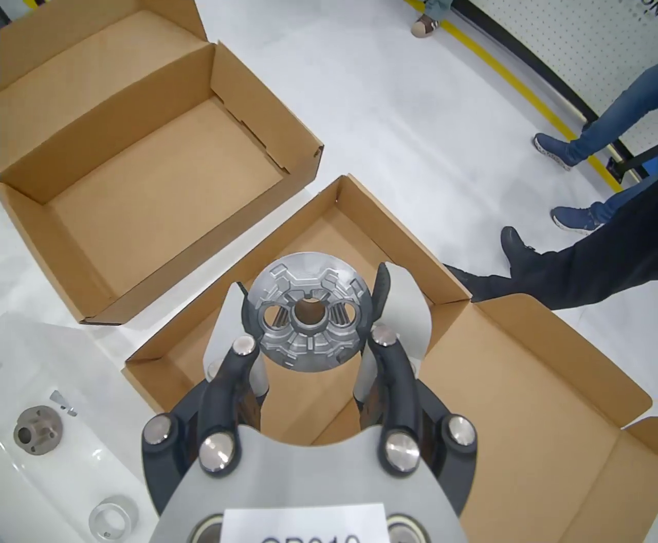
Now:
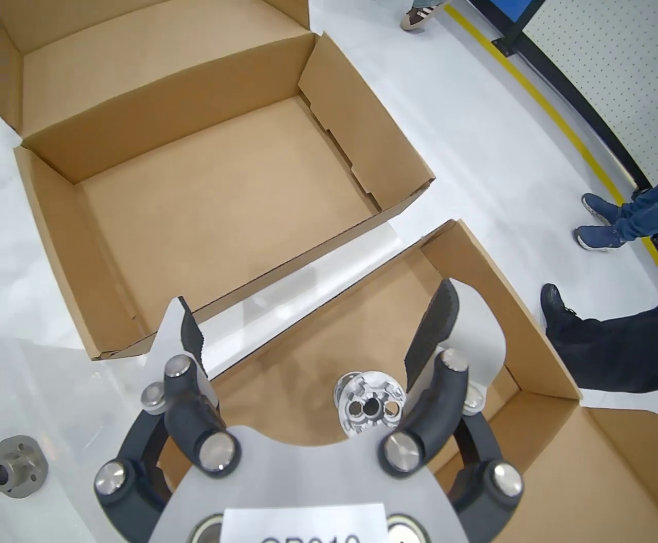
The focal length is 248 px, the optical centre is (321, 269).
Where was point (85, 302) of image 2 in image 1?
[68, 284]
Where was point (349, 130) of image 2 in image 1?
[257, 119]
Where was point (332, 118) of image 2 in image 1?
[243, 110]
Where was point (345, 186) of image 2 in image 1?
[266, 165]
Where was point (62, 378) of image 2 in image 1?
[64, 352]
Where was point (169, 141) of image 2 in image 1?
[112, 155]
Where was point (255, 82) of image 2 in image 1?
[171, 93]
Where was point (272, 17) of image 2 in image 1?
[176, 35]
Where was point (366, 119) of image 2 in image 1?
[265, 107]
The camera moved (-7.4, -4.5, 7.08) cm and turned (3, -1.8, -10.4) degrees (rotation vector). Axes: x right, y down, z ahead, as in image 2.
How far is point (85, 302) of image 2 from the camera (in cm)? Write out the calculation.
Match in image 1: (68, 284)
Lens distortion: too large to triangulate
Estimated depth ~ 18.3 cm
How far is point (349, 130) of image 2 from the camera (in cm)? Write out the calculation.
Match in image 1: (257, 119)
Lens distortion: small
Corrected for the turn = (257, 119) rotated by (-3, 1.8, 10.4) degrees = (293, 129)
Parallax in x = 293 - 349 = -56 px
Pixels from centre = 293 - 321 = -28 px
Depth = (focal length * move right - pixels from centre * move ahead) / parallax = (248 * (-7.4) - (-28) * 7.08) / (-56) = (-1835.2 - (-198.24)) / (-56) = -1636.96 / (-56) = 29.2 cm
